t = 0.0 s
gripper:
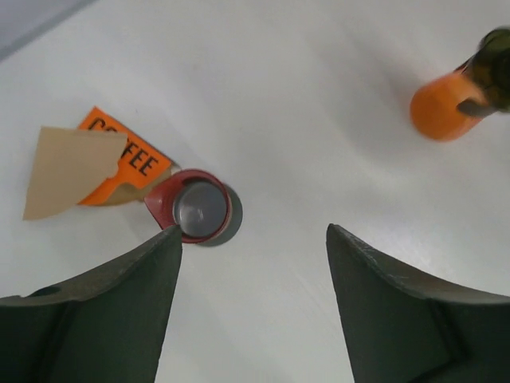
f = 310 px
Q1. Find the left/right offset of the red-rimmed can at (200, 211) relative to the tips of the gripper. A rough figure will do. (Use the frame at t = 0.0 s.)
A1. 72 mm to the left

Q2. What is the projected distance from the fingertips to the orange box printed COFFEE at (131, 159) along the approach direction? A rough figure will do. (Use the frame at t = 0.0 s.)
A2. Roughly 189 mm

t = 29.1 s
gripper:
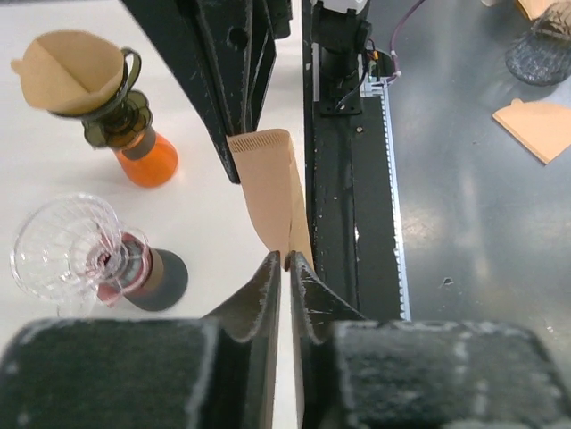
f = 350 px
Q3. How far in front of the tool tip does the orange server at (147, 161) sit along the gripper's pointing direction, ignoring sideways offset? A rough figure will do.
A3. Roughly 316 mm

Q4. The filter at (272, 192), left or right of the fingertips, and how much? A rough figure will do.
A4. 5 mm to the left

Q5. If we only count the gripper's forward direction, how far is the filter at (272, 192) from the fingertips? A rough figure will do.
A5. Roughly 26 mm

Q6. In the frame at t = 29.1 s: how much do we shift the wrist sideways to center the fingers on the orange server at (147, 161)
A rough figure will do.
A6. 209 mm to the left

